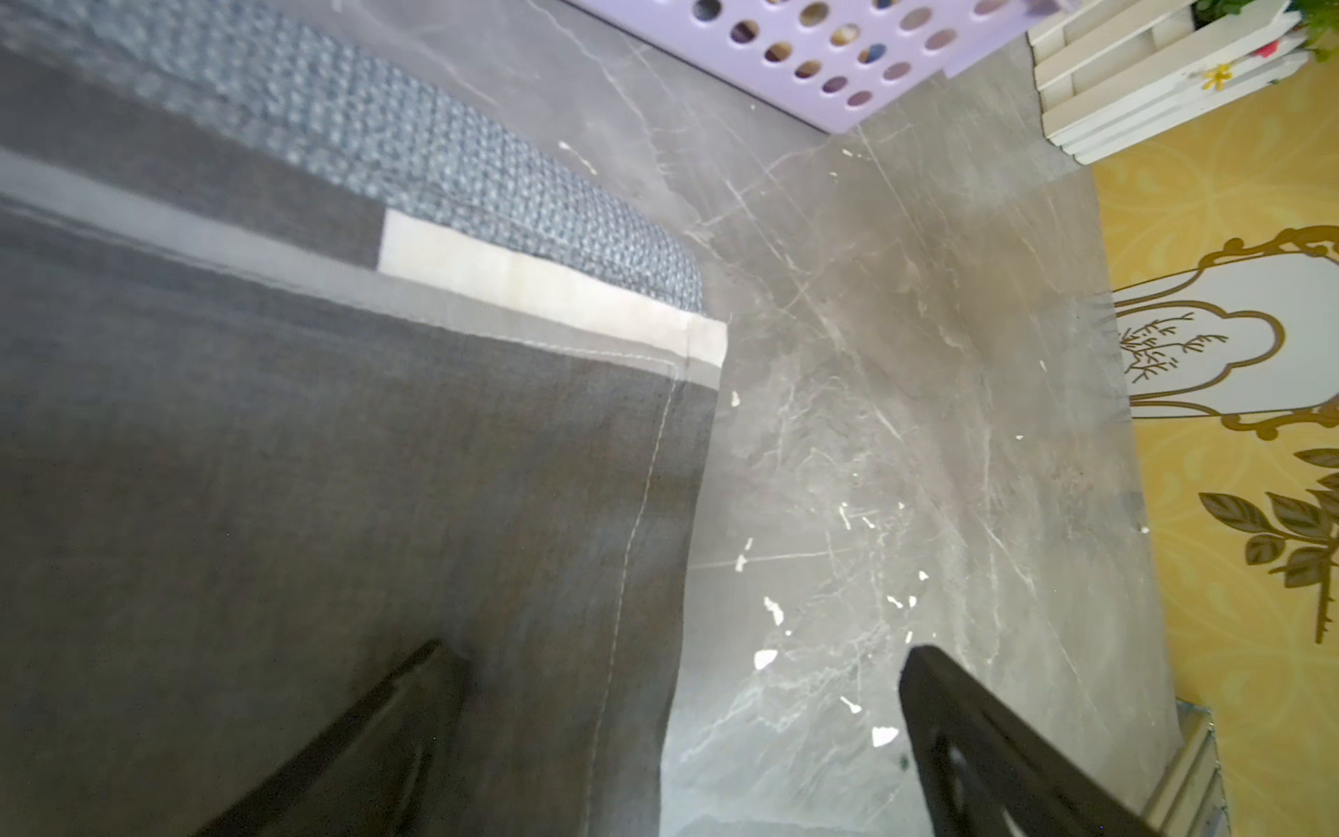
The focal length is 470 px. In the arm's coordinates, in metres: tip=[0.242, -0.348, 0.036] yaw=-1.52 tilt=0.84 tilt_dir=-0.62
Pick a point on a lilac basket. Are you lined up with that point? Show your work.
Lilac basket: pixel (830, 59)
Spot straight below the gripper: (608, 633)
Error right in the picture ≈ 0.067 m
Error up in the picture ≈ 0.168 m
Picture right, in the arm's axes = (cos(yaw), sin(yaw)) = (cos(-1.52), sin(-1.52)) = (0.051, -0.999)
Picture up, in the arm's axes = (-sin(yaw), cos(yaw)) = (0.999, 0.051)
Move = error right * picture right + error up * picture up = 0.067 * (0.051, -0.999) + 0.168 * (0.999, 0.051) = (0.171, -0.058) m
Goal = tip + move = (0.242, -0.348) + (0.171, -0.058) = (0.413, -0.406) m
Length of the move = sqrt(0.171^2 + (-0.058)^2) = 0.181 m
Lined up (within 0.02 m)? 0.181 >= 0.02, so no
